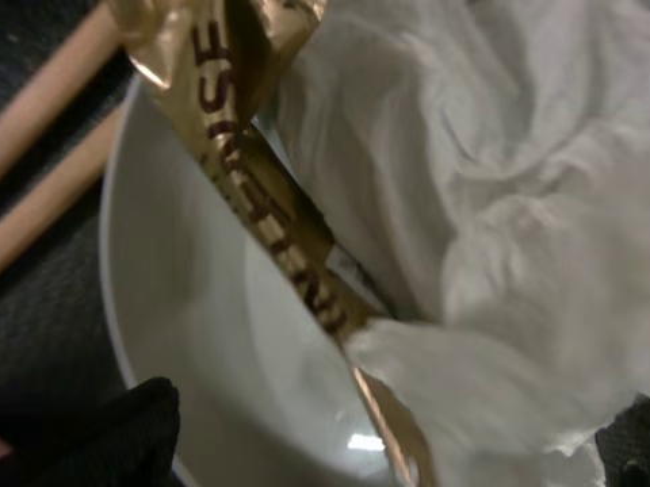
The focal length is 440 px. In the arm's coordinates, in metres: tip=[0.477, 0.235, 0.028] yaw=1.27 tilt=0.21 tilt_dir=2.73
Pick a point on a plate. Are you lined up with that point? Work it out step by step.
Plate: pixel (213, 325)
Spot straight below the gripper: (383, 404)
Gap right in the image ≈ -0.044 m
Gap up in the image ≈ 0.007 m
Image right, in the arm's axes = (cos(yaw), sin(yaw)) = (cos(1.27), sin(1.27)) = (0.296, 0.955)
Image up, in the arm's axes = (-sin(yaw), cos(yaw)) = (-0.955, 0.296)
Move = gap right * image right + gap up * image up = -0.044 * (0.296, 0.955) + 0.007 * (-0.955, 0.296) = (-0.020, -0.040) m
Goal = tip + move = (0.477, 0.235) + (-0.020, -0.040) = (0.457, 0.195) m
Length of the move = sqrt((-0.020)^2 + (-0.040)^2) = 0.045 m
Lined up (within 0.02 m)? 0.045 >= 0.02, so no
